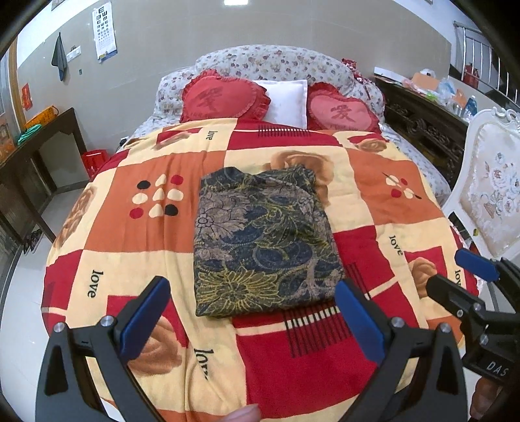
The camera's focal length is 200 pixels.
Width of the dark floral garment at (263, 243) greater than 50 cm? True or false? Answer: False.
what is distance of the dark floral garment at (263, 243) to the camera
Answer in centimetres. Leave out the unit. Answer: 29.8
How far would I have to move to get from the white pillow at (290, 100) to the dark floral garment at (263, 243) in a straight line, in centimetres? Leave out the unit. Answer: 78.8
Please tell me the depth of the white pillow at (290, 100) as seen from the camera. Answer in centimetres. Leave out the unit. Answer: 78.9
